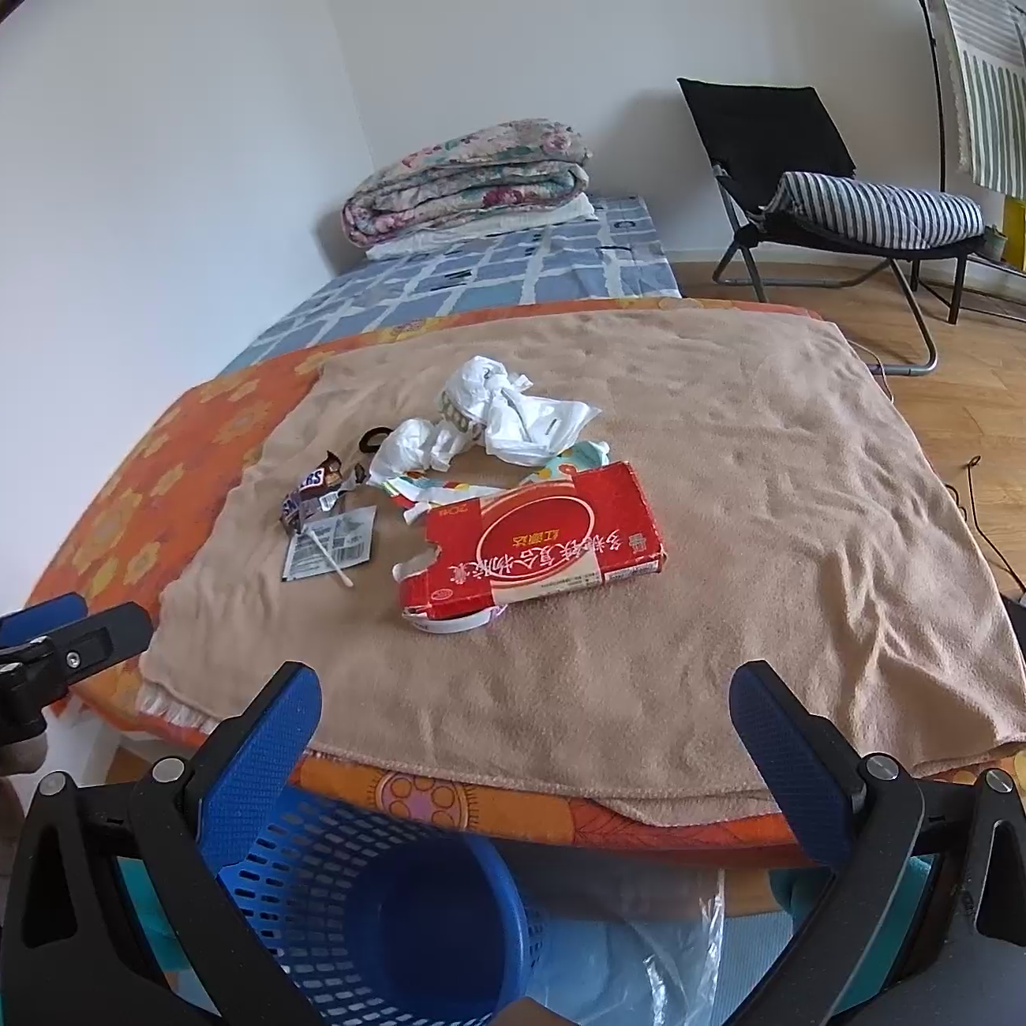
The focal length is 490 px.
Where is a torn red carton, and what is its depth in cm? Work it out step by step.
Pixel: (525, 543)
Endpoints: (426, 566), (652, 513)
Span in pixels = sqrt((652 - 426)**2 + (566 - 513)**2) = 232 px
Actual span ~ 13.5 cm
Distance from the camera = focal length * actual span / span in pixels = 490 * 13.5 / 232 = 28.5 cm
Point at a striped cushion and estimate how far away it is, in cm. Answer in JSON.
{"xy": [862, 211], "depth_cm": 62.4}
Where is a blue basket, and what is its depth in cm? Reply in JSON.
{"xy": [393, 920], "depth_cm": 38.2}
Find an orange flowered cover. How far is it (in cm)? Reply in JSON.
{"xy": [143, 529], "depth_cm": 47.8}
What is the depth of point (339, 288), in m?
1.126
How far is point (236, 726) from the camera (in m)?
0.077
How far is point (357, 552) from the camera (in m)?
0.340
